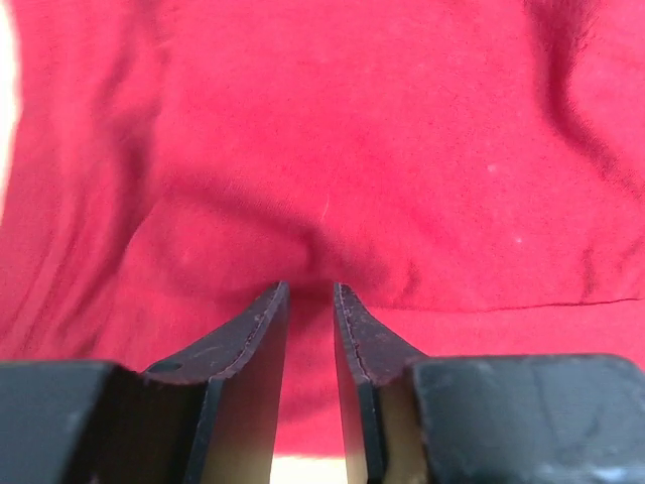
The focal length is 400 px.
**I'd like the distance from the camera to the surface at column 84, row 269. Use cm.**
14.8 cm

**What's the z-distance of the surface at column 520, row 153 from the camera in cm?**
15.0 cm

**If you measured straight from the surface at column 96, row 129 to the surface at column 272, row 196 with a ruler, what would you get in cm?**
6.7 cm

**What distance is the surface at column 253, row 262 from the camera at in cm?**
15.0 cm

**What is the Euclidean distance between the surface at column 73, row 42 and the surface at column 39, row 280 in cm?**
8.6 cm

